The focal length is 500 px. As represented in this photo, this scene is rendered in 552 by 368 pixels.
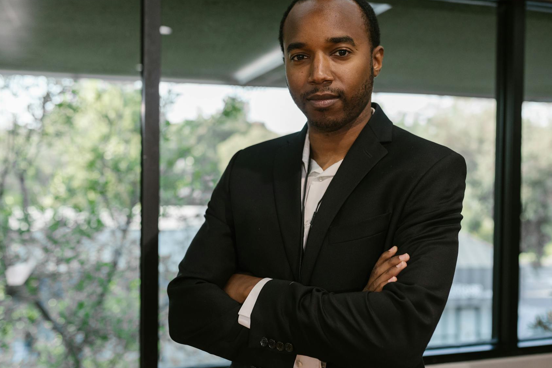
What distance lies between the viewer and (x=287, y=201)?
4.72ft

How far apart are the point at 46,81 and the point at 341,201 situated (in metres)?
1.56

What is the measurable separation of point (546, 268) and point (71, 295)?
2.56 meters

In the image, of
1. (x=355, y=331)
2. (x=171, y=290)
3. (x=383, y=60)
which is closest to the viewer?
(x=355, y=331)

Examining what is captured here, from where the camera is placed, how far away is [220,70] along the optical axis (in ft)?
7.85

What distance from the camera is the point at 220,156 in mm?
2418

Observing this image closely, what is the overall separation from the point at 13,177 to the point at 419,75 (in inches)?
80.6

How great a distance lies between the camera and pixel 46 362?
87.4 inches

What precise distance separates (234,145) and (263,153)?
2.74 feet

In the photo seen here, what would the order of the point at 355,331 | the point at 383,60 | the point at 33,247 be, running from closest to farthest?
1. the point at 355,331
2. the point at 33,247
3. the point at 383,60

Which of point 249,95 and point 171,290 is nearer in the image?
point 171,290

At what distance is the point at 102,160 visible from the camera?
7.50 feet

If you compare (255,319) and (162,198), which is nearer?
(255,319)

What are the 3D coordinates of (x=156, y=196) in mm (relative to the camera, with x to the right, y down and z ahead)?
(-534, 58, 2228)

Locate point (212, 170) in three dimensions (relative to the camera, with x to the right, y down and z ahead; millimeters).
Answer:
(-308, -65, 2410)

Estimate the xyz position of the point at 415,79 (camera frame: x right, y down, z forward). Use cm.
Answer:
(74, -56, 265)

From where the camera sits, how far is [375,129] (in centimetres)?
145

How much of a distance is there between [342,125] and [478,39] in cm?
173

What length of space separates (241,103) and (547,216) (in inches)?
73.3

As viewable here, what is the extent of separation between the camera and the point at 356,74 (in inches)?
53.1

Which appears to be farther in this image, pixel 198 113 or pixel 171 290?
pixel 198 113

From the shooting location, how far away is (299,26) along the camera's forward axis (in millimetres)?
1378

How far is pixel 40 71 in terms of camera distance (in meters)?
2.21
